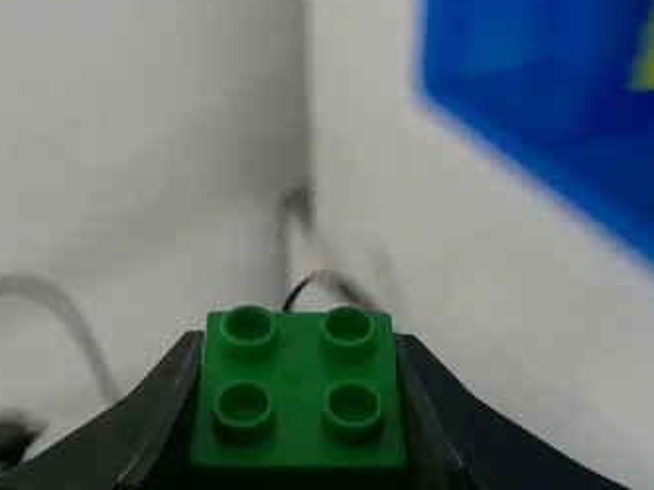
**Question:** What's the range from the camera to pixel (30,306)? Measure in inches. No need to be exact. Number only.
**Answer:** 36

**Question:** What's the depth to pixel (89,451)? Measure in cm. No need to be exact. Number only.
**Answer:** 9

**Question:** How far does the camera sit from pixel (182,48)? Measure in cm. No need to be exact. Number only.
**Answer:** 80

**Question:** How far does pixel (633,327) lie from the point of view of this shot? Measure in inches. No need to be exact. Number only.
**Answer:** 16

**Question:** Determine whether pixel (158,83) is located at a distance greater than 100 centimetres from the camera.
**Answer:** no

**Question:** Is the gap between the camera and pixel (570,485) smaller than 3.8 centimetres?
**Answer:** no

